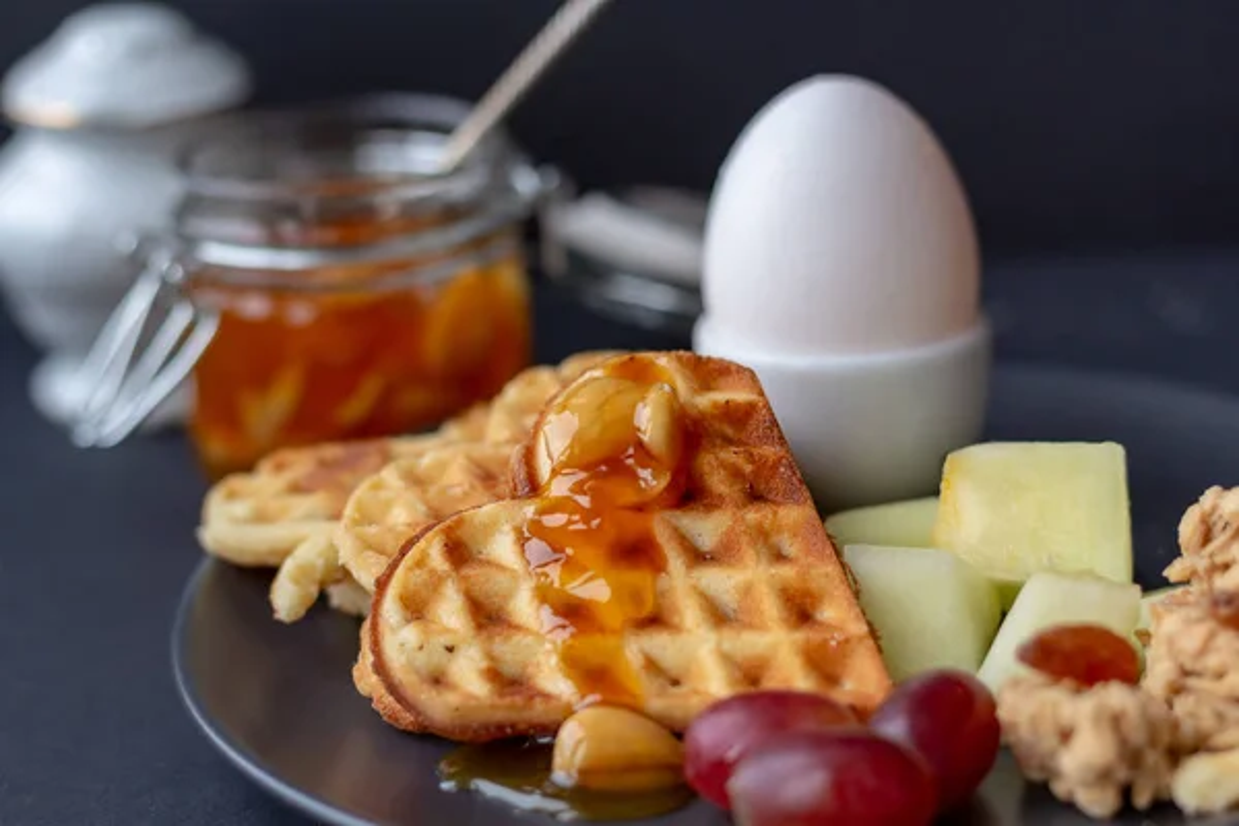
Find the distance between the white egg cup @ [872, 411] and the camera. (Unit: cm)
Estimated at 46 cm.
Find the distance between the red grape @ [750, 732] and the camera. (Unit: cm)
Estimated at 38 cm.
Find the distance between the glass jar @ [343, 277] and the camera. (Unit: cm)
Estimated at 53 cm.
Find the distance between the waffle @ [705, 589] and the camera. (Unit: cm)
Estimated at 41 cm.
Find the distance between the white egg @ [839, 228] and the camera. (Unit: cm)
Estimated at 46 cm.
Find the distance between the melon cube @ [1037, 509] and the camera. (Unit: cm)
Estimated at 43 cm.
